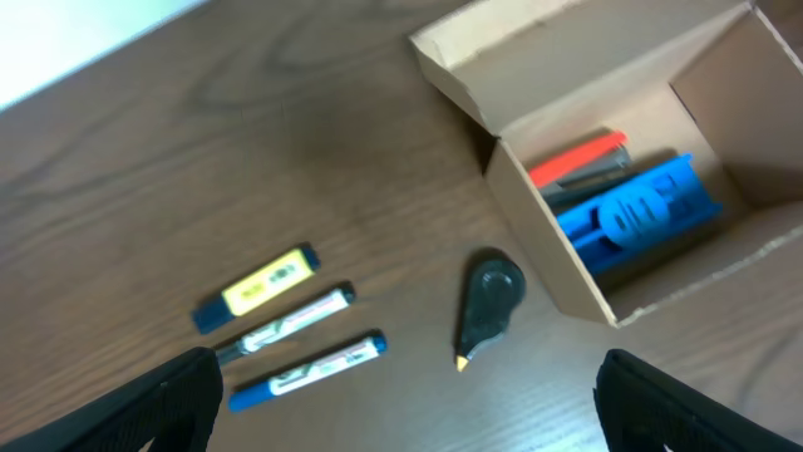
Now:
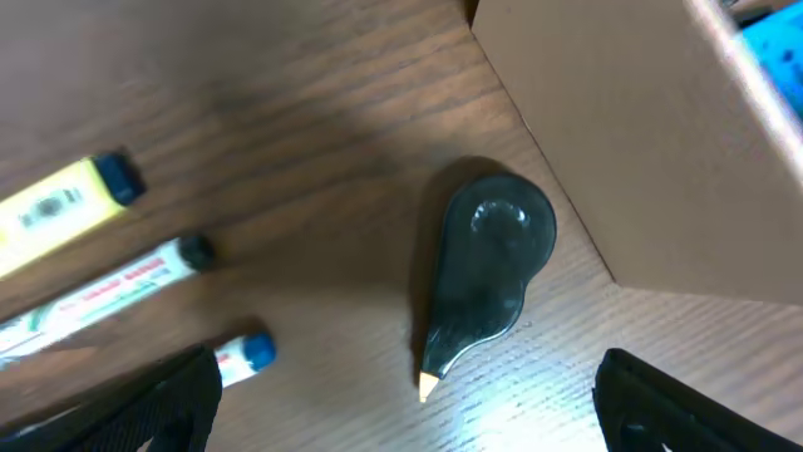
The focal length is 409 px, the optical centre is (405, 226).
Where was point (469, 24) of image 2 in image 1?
[483, 177]
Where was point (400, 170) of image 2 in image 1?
[448, 253]
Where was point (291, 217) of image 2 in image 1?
[393, 277]
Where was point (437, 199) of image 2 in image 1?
[466, 268]
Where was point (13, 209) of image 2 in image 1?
[266, 274]
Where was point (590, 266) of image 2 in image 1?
[548, 305]
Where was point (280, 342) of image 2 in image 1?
[388, 339]
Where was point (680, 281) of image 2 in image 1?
[577, 313]
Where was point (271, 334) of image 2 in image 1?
[384, 336]
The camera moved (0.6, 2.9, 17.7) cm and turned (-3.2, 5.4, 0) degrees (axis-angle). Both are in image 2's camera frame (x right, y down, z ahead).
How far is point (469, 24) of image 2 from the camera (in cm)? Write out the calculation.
Same point in image 1: (483, 177)
Lens distortion: small
With the camera's turn undone = (483, 177) rotated by (3.2, -5.4, 0) degrees = (444, 154)
Parallax in y = 154 − 24 = 130 px
Pixels from centre = 154 − 226 = -72 px
Depth = (focal length × move down − pixels from centre × move ahead) ÷ parallax = (409 × 2.9 − (-72) × 17.7) ÷ 130 = (1186.1 − (-1274.4)) ÷ 130 = 2460.5 ÷ 130 = 18.9 cm
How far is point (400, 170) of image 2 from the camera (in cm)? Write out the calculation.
Same point in image 1: (448, 253)
Lens distortion: small
With the camera's turn undone = (448, 253) rotated by (3.2, -5.4, 0) degrees = (409, 230)
Parallax in y = 230 − 170 = 60 px
Pixels from centre = 230 − 226 = 4 px
Depth = (focal length × move down − pixels from centre × move ahead) ÷ parallax = (409 × 2.9 − 4 × 17.7) ÷ 60 = (1186.1 − 70.8) ÷ 60 = 1115.3 ÷ 60 = 18.6 cm
